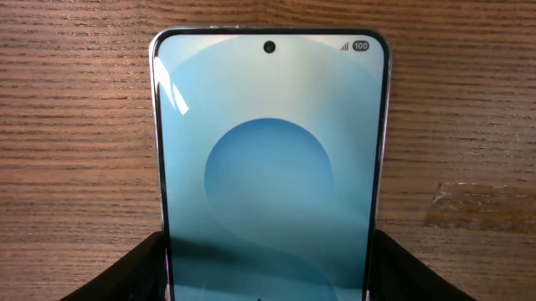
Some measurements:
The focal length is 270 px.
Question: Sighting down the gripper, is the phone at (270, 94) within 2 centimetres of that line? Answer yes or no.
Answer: no

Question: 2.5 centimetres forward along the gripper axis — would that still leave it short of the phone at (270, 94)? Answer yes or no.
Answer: no

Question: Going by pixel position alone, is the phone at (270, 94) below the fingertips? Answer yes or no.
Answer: no

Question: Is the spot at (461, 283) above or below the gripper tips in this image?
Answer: below

